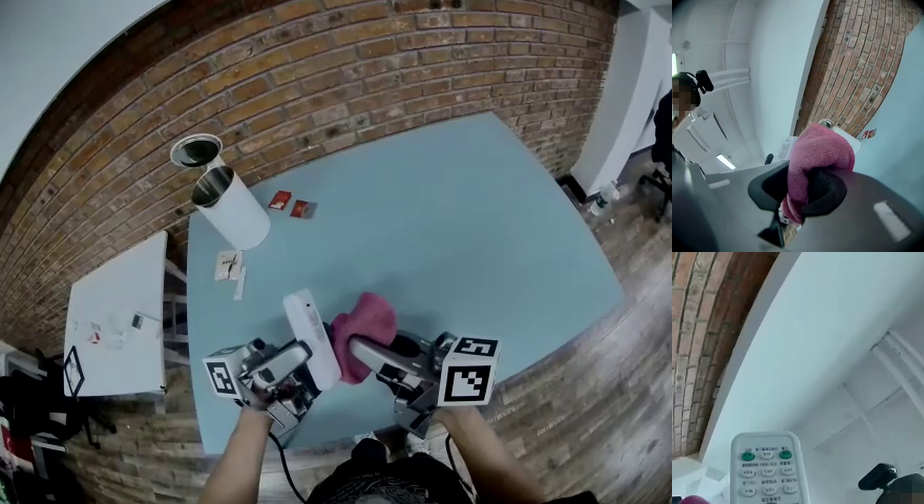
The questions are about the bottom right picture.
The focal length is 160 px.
The depth of pixel (694, 474) is 124 centimetres.
Pixel (841, 429) and pixel (845, 448) sit about 37 centimetres from each other.
From the viewpoint of this photo, pixel (845, 448) is 243 centimetres away.
The distance from the camera to pixel (686, 288) comes out to 47 centimetres.
Measured from the camera, pixel (856, 340) is 138 centimetres away.
